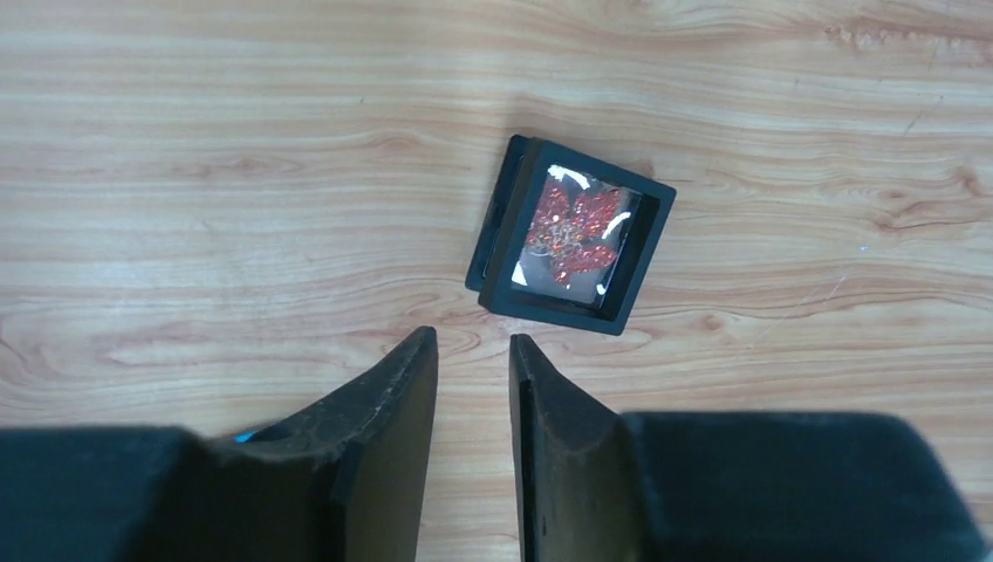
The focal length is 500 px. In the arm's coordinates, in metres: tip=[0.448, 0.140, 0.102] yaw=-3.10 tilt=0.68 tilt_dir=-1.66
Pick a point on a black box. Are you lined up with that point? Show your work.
Black box: pixel (577, 213)
Going straight down, the gripper lands at: (462, 281)
Offset right in the picture ≈ 0.049 m
Offset up in the picture ≈ 0.031 m
Picture right, in the arm's axes = (cos(yaw), sin(yaw)) = (cos(-3.10), sin(-3.10)) = (-0.999, -0.042)
Picture up, in the arm's axes = (-sin(yaw), cos(yaw)) = (0.042, -0.999)
Move = offset right × picture right + offset up × picture up = 0.049 × (-0.999, -0.042) + 0.031 × (0.042, -0.999) = (-0.048, -0.033) m
New position = tip + move = (0.448, 0.140) + (-0.048, -0.033) = (0.400, 0.107) m
Distance to move = √((-0.048)² + (-0.033)²) = 0.058 m
Lined up (within 0.02 m)? 0.058 ≥ 0.02, so no
